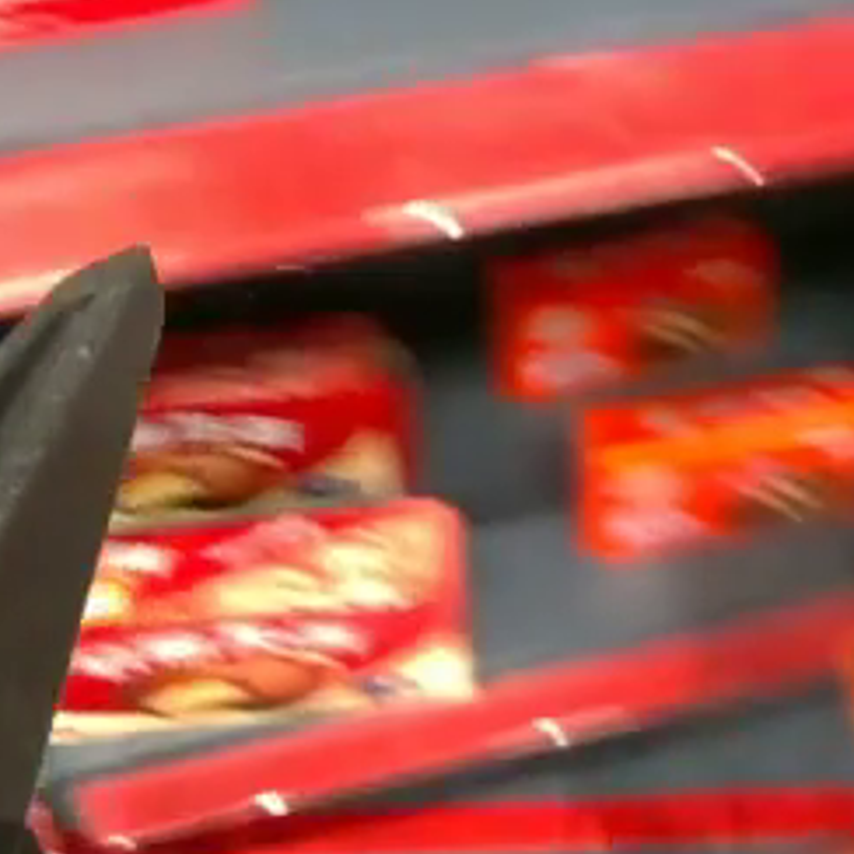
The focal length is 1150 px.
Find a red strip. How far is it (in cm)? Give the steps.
Pixel: (586, 698)
Endpoints: (74, 826), (851, 632)
Apparent size = sqrt((851 - 74)**2 + (826 - 632)**2) = 801 px
Actual size ~ 43.5 cm
Distance = focal length * actual size / apparent size = 1150 * 43.5 / 801 = 62.5 cm
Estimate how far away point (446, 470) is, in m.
0.713
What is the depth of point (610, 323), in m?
0.725
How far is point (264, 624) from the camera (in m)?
0.546
